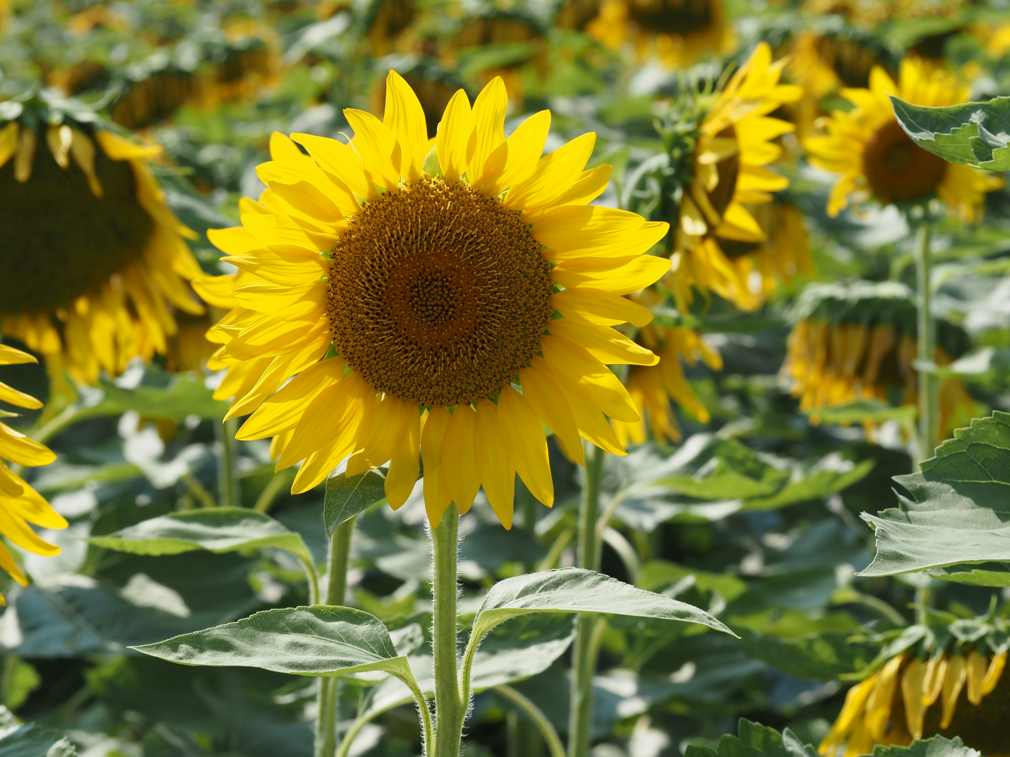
The sunflower head near (431, 302) appears at a camera distance of 26.4 inches.
Seen from the camera, the green leaf near (291, 643) lies at a depth of 24.5 inches.
The camera sees the green stem near (925, 345) at a depth of 41.1 inches.
The picture puts the brown flower disc near (438, 294) at a depth of 26.4 inches.
The distance between the lens and the spot at pixel (475, 352) is 26.5 inches.
Going straight from the green leaf near (291, 643) to the sunflower head near (431, 302) covers 6.5 inches.
Along the camera's viewing axis, the spot at pixel (45, 263) is 39.2 inches out.
